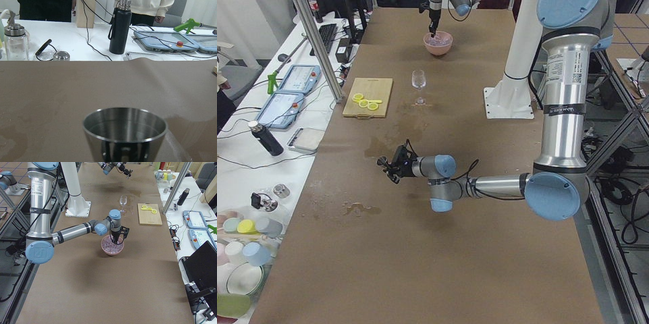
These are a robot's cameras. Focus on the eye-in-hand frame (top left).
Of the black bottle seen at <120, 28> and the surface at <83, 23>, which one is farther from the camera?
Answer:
surface at <83, 23>
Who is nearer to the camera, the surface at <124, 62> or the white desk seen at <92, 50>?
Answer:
surface at <124, 62>
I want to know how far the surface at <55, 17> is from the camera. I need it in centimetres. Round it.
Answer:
142
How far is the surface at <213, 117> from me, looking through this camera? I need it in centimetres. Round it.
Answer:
42
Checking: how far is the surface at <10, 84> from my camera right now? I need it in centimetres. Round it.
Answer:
41
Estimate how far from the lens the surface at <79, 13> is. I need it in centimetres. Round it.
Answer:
105
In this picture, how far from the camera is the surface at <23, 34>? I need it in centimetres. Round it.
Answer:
53
